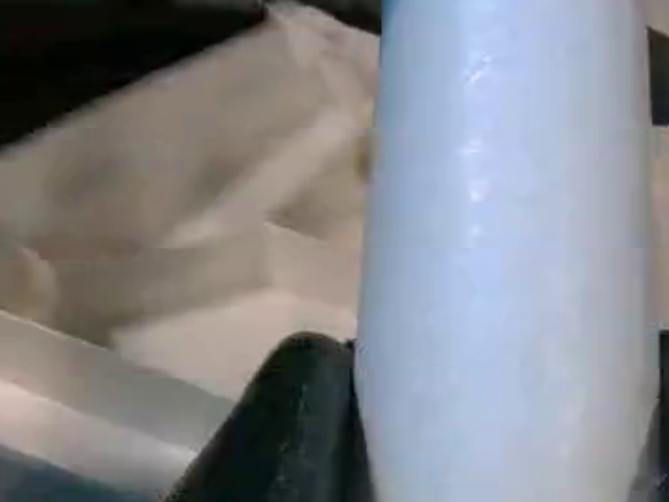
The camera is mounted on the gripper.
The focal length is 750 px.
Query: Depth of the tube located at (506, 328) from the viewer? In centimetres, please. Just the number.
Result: 8.2
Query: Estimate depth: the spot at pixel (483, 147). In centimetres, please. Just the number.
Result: 8.9
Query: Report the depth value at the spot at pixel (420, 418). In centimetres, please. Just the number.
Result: 8.4
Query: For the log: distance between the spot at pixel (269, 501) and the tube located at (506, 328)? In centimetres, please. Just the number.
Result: 3.2
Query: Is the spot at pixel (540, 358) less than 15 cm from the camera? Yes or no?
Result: yes
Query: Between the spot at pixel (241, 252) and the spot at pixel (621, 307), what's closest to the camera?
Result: spot at pixel (621, 307)
